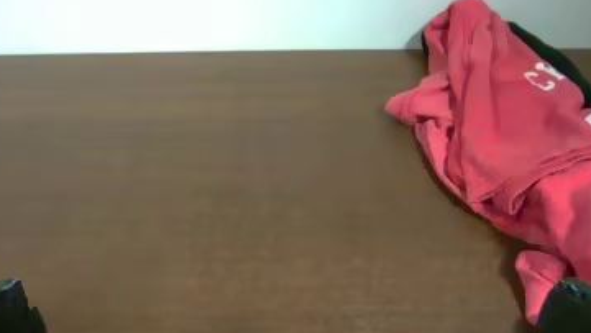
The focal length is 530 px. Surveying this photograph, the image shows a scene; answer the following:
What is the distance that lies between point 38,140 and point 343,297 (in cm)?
29.9

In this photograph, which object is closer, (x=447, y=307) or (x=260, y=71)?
(x=447, y=307)

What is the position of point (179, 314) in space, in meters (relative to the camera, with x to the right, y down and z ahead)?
(-0.066, 0.084, 0.301)

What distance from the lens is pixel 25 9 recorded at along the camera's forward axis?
56.9 centimetres

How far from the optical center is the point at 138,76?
0.55 metres

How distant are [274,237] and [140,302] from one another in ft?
0.32

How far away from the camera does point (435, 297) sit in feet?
1.04

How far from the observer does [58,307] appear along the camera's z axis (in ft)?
0.99

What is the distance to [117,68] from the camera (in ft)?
1.86

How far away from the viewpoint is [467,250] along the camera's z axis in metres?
0.35

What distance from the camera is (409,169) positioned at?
42.5 cm

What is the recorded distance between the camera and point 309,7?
0.59 metres

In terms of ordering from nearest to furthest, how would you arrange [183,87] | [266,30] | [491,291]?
[491,291], [183,87], [266,30]

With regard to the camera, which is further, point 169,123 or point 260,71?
point 260,71

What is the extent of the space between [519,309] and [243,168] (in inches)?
8.71

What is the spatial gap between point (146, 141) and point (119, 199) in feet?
0.26

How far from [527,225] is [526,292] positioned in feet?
0.16

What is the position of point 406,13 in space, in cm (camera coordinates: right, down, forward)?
(12.3, -17.0, 59.9)

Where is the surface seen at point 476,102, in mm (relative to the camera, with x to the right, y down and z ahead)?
(151, -53, 448)

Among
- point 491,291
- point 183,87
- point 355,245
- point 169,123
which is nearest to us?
point 491,291

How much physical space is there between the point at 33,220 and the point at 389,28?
424mm

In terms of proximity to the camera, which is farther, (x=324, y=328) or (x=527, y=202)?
(x=527, y=202)

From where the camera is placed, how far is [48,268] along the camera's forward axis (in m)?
0.33
